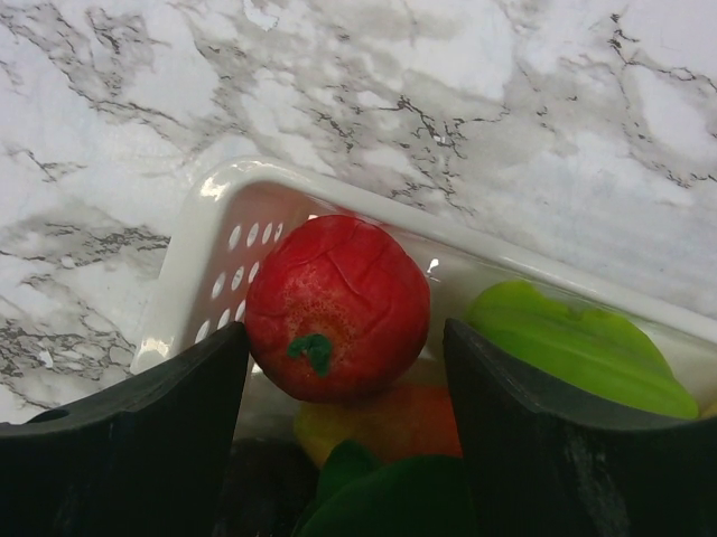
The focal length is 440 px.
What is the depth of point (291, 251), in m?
0.133
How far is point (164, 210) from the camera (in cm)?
19.1
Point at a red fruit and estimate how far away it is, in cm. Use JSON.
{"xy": [340, 299], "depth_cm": 12.5}
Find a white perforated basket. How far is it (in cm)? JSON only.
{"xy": [227, 248], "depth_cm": 12.7}
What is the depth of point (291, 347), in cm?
12.6
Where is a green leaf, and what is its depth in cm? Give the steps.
Location: (590, 347)
Edges: (474, 301), (679, 384)
Apparent size = sqrt((679 - 474)^2 + (384 - 301)^2) = 221 px
Actual size ≈ 7.8 cm
Distance from the camera = focal length * actual size / apparent size = 440 * 7.8 / 221 = 15.5 cm
